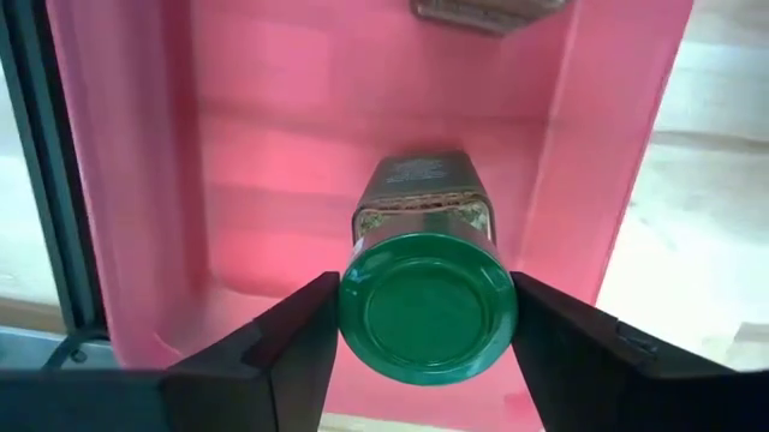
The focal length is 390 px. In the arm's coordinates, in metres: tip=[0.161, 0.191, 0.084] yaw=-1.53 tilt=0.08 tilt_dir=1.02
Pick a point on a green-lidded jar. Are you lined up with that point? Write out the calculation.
Green-lidded jar: at (428, 306)
Spot straight below the gripper: (423, 287)
Gap right in the image ~ 0.000 m
Gap up in the image ~ 0.005 m (measured parallel to the ground, though from here the point appears below the landing spot)
Image right, in the arm's axes = (cos(yaw), sin(yaw)) = (cos(-1.53), sin(-1.53)) = (0.041, -0.999)
Image up, in the arm's axes = (-sin(yaw), cos(yaw)) = (0.999, 0.041)
Move = gap right * image right + gap up * image up = 0.000 * (0.041, -0.999) + 0.005 * (0.999, 0.041) = (0.005, 0.000) m
New position = tip + move = (0.161, 0.191) + (0.005, 0.000) = (0.166, 0.191) m
Length of the move = sqrt(0.005**2 + 0.000**2) = 0.005 m
Lined up (within 0.02 m)? 0.005 < 0.02, so yes
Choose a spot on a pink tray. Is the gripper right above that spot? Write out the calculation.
Pink tray: at (244, 100)
Spot straight below the gripper: (423, 287)
Gap right in the image ~ -0.085 m
Gap up in the image ~ 0.051 m
Image right, in the arm's axes = (cos(yaw), sin(yaw)) = (cos(-1.53), sin(-1.53)) = (0.041, -0.999)
Image up, in the arm's axes = (-sin(yaw), cos(yaw)) = (0.999, 0.041)
Move = gap right * image right + gap up * image up = -0.085 * (0.041, -0.999) + 0.051 * (0.999, 0.041) = (0.047, 0.087) m
New position = tip + move = (0.161, 0.191) + (0.047, 0.087) = (0.208, 0.278) m
Length of the move = sqrt(0.047**2 + 0.087**2) = 0.099 m
Lined up (within 0.02 m)? 0.099 >= 0.02, so no
